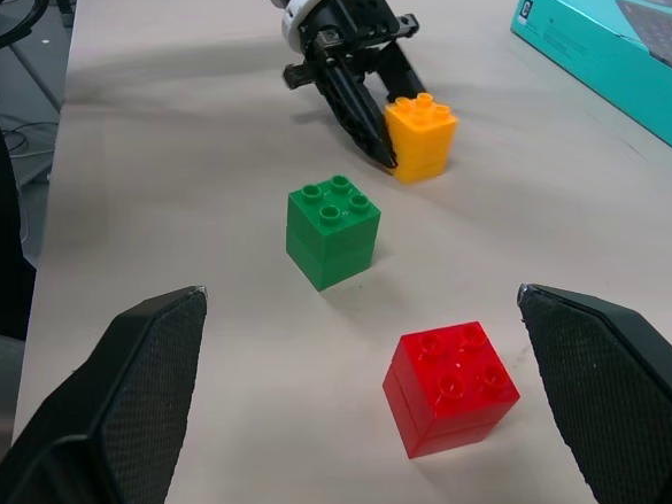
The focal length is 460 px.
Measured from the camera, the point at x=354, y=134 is 27 centimetres away.
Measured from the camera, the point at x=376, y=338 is 19 centimetres away.
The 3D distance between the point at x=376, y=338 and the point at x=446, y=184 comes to 12 centimetres.
